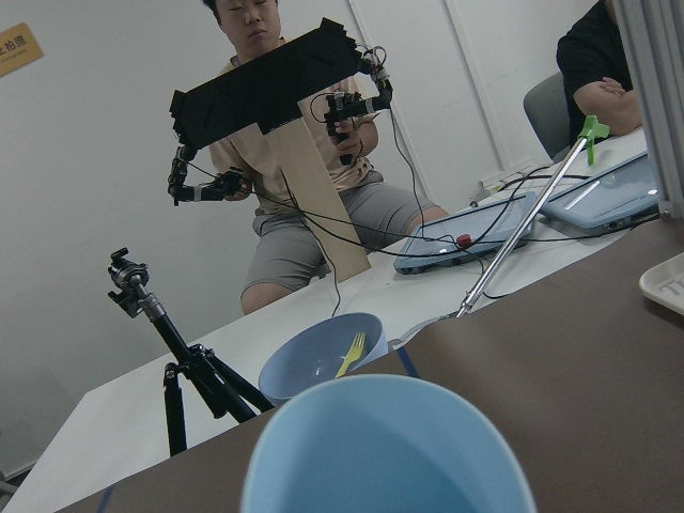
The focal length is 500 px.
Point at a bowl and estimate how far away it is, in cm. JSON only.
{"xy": [310, 358], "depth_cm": 78.2}
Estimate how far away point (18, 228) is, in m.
2.277
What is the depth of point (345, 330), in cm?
78.9
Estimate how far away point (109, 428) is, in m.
1.040
